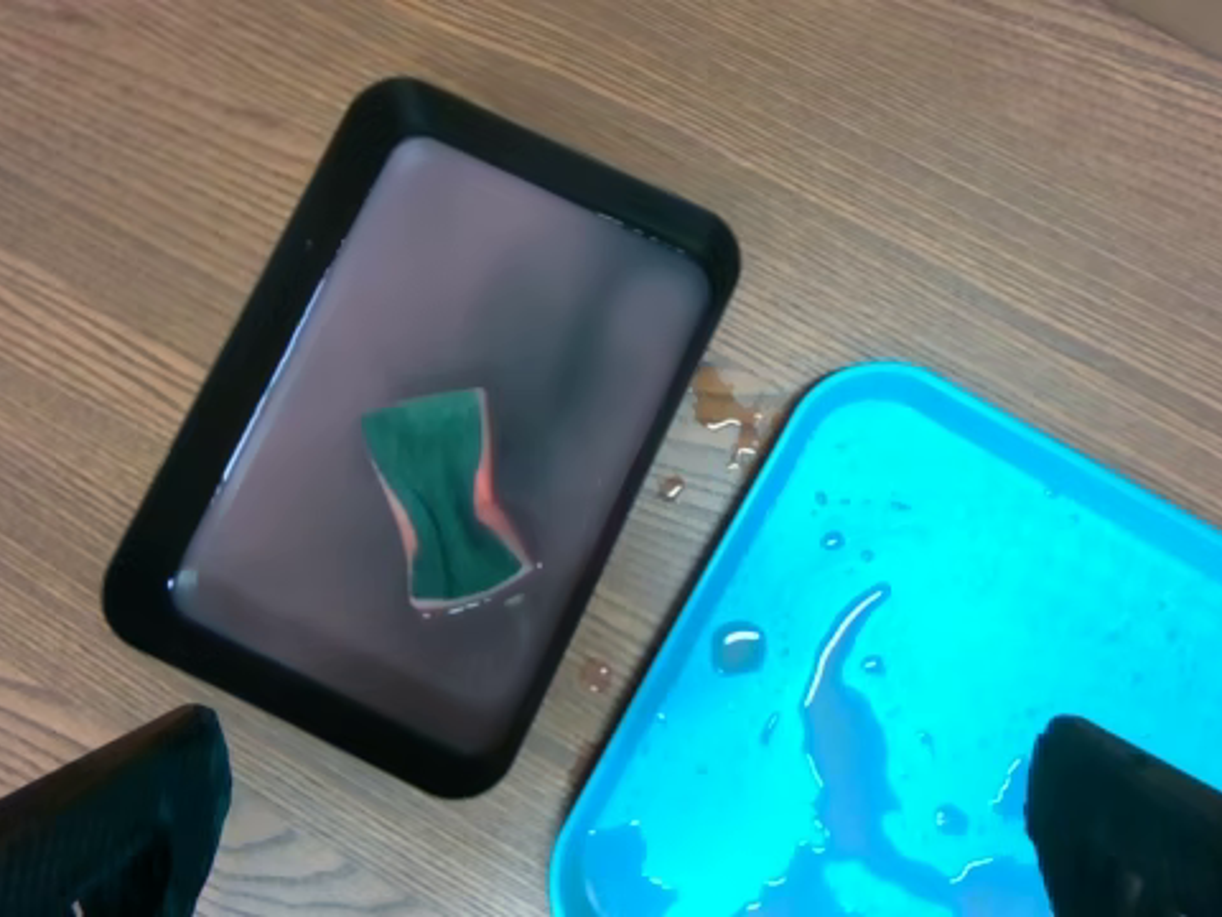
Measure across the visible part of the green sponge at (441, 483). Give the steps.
Physical size ≈ 9.1 cm
Edges: (419, 397), (473, 602)
Size in pixels = √((473 − 419)² + (602 − 397)²) = 212 px
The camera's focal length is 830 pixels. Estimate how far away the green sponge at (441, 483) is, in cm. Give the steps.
Depth = focal length × physical size / size in pixels = 830 × 9.1 / 212 = 35.6 cm
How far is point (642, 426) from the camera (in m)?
0.39
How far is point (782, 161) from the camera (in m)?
0.40
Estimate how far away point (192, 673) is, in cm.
36.7
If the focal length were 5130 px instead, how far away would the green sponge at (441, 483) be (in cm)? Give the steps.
Depth = focal length × physical size / size in pixels = 5130 × 9.1 / 212 = 220.2 cm
